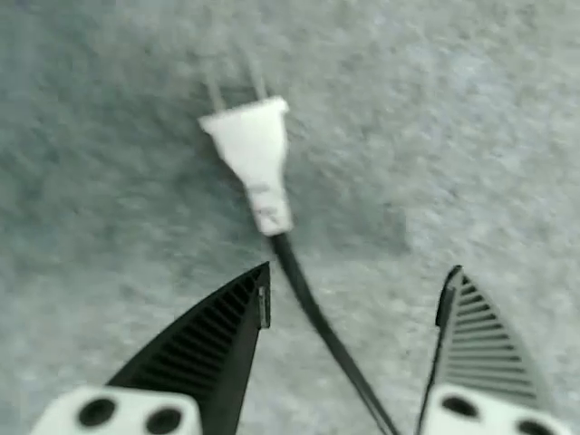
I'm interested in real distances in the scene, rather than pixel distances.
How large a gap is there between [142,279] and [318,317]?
0.177ft

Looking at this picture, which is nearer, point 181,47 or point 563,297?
point 181,47

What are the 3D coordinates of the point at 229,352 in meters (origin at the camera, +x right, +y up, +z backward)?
(-0.014, -0.031, -0.094)

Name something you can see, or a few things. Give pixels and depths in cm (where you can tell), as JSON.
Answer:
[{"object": "carpet", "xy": [472, 137], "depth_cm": 13.0}, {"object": "cord", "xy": [316, 317]}]

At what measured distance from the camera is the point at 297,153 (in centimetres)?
12.3

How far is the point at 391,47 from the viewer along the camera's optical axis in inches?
4.92

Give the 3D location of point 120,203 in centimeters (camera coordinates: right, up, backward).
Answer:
(-4.8, 0.4, -11.8)

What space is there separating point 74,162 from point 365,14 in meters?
0.095

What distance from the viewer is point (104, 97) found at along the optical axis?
0.115 meters

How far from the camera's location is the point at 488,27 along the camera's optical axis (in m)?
0.128

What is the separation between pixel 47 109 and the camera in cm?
11.3

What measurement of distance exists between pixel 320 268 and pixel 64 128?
0.084 m

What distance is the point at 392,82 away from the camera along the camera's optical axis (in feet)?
0.412

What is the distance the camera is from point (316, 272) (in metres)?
0.127

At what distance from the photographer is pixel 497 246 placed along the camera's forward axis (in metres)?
0.134

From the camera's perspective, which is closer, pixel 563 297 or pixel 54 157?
pixel 54 157

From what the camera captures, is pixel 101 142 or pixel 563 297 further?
pixel 563 297

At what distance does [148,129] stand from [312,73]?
51 mm
